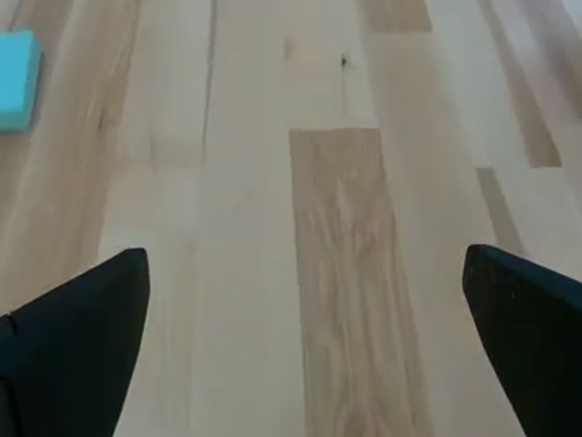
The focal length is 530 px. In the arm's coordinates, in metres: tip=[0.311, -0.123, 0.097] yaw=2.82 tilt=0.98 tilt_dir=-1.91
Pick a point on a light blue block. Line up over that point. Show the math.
Light blue block: at (4, 80)
Going straight down, the gripper lands at: (280, 401)
Offset right in the picture: about -0.140 m
Offset up in the picture: about 0.151 m
Picture right, in the arm's axes = (cos(yaw), sin(yaw)) = (cos(2.82), sin(2.82)) = (-0.949, 0.316)
Picture up, in the arm's axes = (-sin(yaw), cos(yaw)) = (-0.316, -0.949)
Move = offset right * picture right + offset up * picture up = -0.140 * (-0.949, 0.316) + 0.151 * (-0.316, -0.949) = (0.085, -0.188) m
New position = tip + move = (0.311, -0.123) + (0.085, -0.188) = (0.396, -0.311) m
Length of the move = sqrt(0.085^2 + (-0.188)^2) = 0.206 m
Lined up before the move (within 0.02 m)? 0.206 >= 0.02, so no
